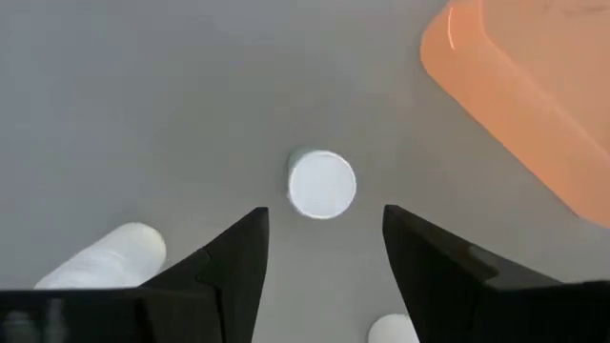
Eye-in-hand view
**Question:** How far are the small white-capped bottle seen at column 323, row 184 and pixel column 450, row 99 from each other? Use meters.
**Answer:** 0.117m

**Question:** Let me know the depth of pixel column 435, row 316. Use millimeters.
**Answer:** 78mm

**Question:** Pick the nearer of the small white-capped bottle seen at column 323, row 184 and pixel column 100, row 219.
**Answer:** The small white-capped bottle seen at column 323, row 184

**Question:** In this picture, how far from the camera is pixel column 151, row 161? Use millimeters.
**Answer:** 178mm

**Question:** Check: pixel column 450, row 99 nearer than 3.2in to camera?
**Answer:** No

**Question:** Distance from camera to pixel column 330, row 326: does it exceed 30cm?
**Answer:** No

